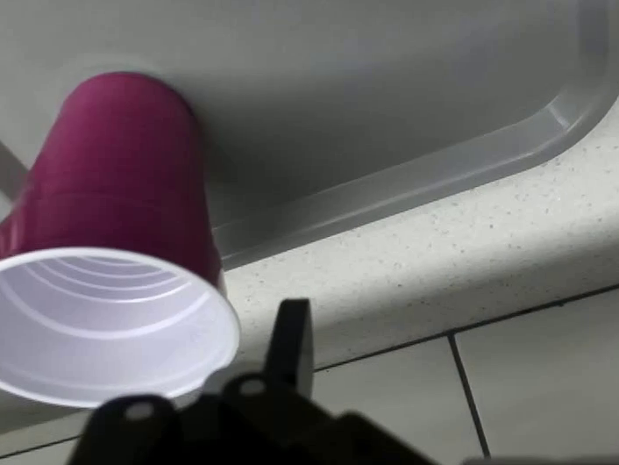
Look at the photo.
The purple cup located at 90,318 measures 9 centimetres across.
